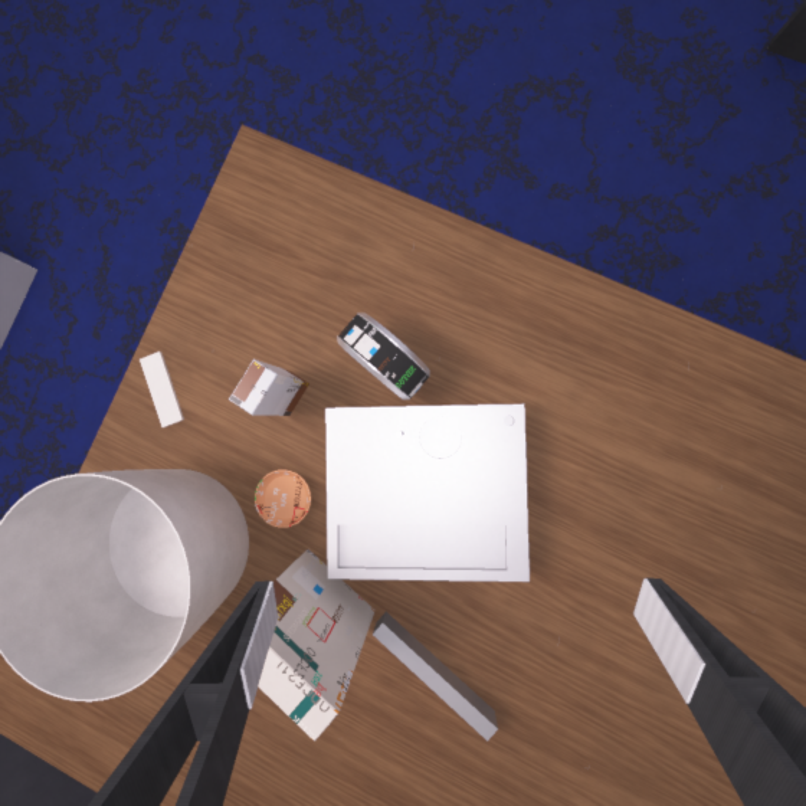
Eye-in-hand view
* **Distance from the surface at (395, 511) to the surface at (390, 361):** 13.5 centimetres
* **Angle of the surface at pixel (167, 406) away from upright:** 90 degrees
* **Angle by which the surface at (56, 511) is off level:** 86 degrees
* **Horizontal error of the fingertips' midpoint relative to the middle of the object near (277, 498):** 16.3 centimetres
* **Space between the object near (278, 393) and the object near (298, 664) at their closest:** 13.3 centimetres
